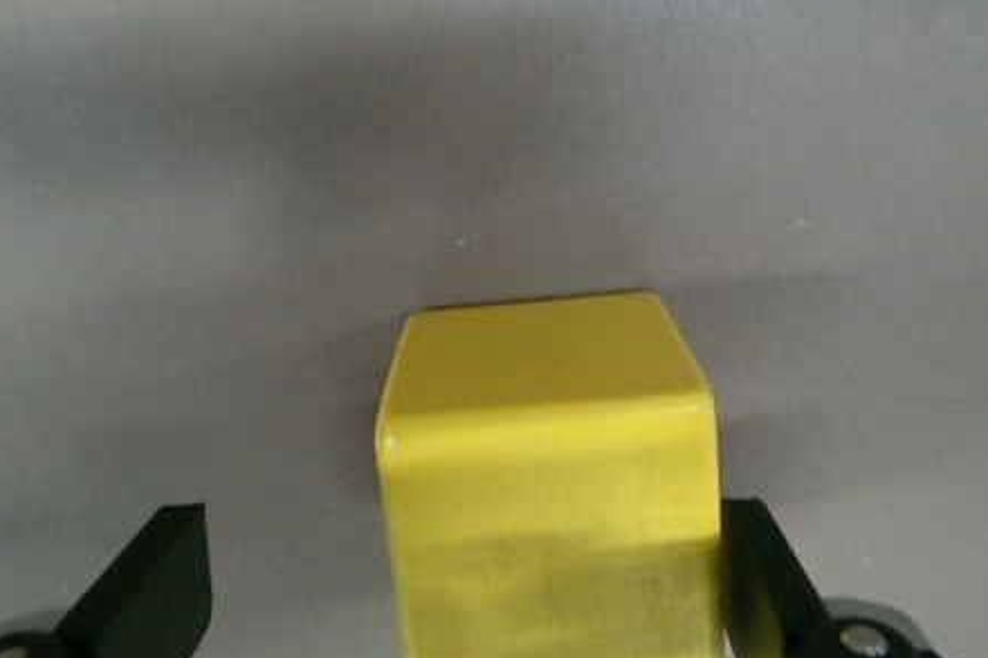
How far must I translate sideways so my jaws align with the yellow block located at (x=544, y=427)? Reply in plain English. The lateral move that lines the hand up with the yellow block located at (x=544, y=427) is 0.014 metres to the right.
